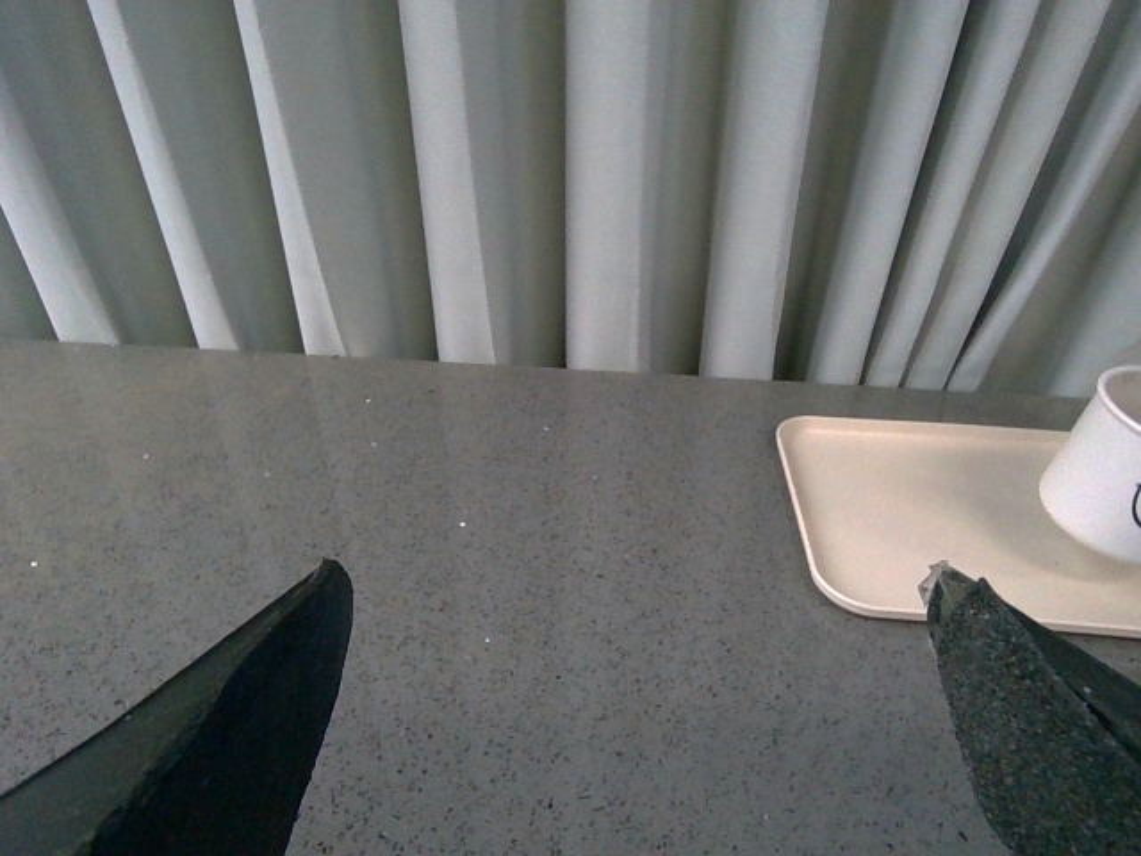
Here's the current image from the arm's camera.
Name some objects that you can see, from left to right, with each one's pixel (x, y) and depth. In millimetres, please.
1. beige tray: [876, 503], 516 mm
2. white mug: [1091, 485], 380 mm

